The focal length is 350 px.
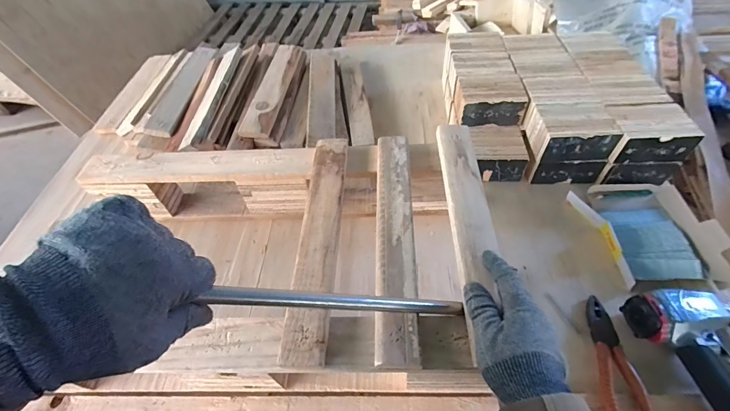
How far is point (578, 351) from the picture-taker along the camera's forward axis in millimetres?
478

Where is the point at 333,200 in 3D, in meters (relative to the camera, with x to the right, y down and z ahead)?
(-0.045, -0.008, 0.496)

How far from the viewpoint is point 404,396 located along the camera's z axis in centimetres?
44.4

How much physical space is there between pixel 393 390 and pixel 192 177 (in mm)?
449

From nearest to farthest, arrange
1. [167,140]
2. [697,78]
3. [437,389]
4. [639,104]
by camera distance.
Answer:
1. [437,389]
2. [639,104]
3. [167,140]
4. [697,78]

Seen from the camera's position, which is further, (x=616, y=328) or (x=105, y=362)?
(x=616, y=328)

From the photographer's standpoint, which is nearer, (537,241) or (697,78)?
(537,241)

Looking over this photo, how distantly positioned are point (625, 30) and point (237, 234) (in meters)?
1.362

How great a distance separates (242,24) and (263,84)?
204.5 cm

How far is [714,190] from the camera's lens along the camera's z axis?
0.849 meters

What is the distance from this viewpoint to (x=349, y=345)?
0.391 m

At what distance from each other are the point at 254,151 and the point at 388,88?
44.3 cm

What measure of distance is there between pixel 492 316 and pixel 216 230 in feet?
1.657

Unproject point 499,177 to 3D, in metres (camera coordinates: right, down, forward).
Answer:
(0.257, -0.053, 0.668)

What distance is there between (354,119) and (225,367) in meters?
0.561

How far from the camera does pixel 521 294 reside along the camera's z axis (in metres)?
0.351

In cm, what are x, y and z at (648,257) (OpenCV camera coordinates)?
(43.8, 8.0, 53.8)

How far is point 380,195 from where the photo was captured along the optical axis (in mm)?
499

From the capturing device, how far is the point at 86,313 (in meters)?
0.206

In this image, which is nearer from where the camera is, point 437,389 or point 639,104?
point 437,389

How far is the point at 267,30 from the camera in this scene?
2.342 meters

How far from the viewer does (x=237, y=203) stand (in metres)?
0.661

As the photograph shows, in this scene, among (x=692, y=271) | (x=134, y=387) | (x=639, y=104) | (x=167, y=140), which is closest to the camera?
(x=134, y=387)
